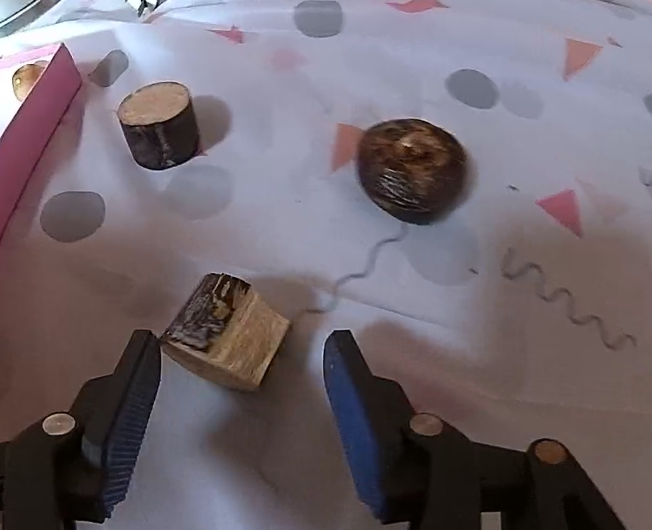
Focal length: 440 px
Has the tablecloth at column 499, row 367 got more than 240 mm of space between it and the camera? no
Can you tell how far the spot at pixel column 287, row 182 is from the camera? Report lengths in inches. 7.2 in
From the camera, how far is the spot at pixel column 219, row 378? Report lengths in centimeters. 12.4 cm
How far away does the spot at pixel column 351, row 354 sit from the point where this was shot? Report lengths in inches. 4.3 in
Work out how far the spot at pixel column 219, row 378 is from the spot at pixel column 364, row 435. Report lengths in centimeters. 5.6 cm
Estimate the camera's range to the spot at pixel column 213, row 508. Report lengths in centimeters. 11.4 cm
